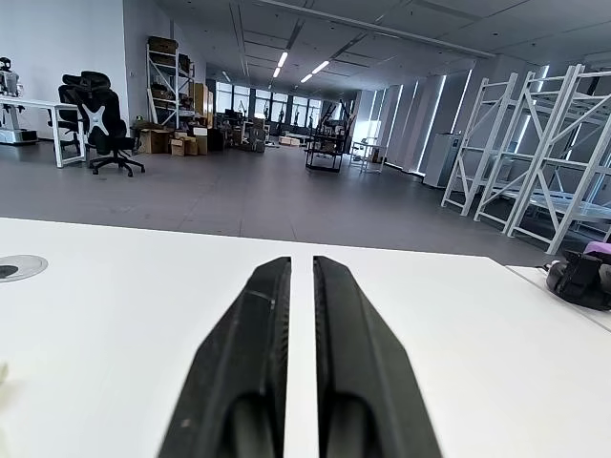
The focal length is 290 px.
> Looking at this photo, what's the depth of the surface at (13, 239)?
About 0.351 meters.
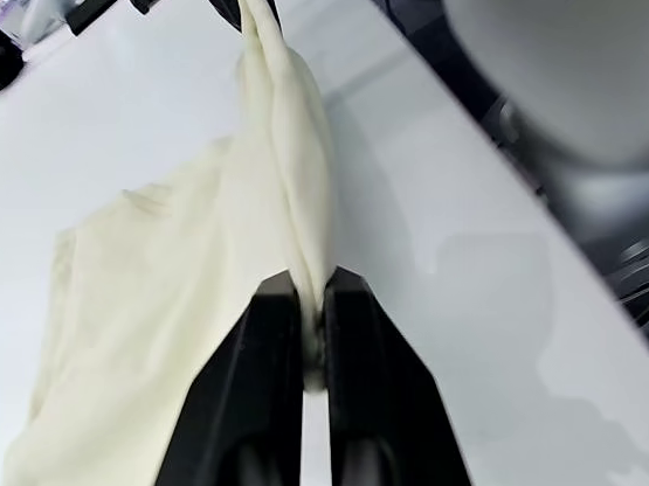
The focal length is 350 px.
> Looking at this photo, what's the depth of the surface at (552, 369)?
About 0.128 meters.
